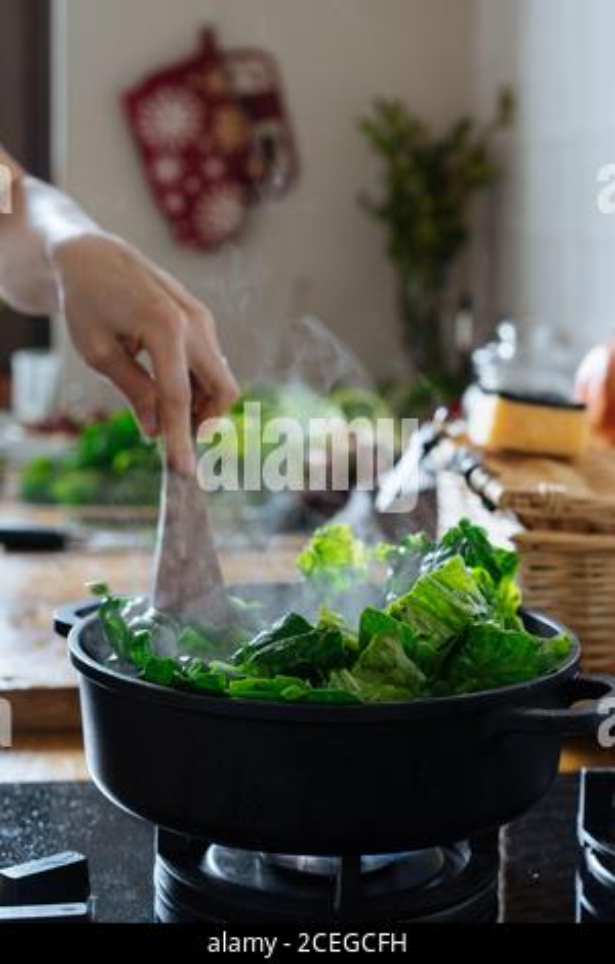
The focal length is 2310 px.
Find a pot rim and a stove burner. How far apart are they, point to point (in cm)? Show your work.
Pot rim: pixel (322, 708), depth ≈ 116.1 cm
Stove burner: pixel (322, 885), depth ≈ 126.4 cm
Difference in the image plane ≈ 10.7 cm
Depth difference = 126.4 - 116.1 = 10.3 cm
Distance = √(difference in the image plane² + depth difference²) = √(10.7² + 10.3²) = 14.9 cm
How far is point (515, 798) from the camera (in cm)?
123.0
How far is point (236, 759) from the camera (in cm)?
118.2
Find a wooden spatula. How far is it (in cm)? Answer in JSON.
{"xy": [187, 554], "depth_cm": 144.7}
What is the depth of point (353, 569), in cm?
141.2
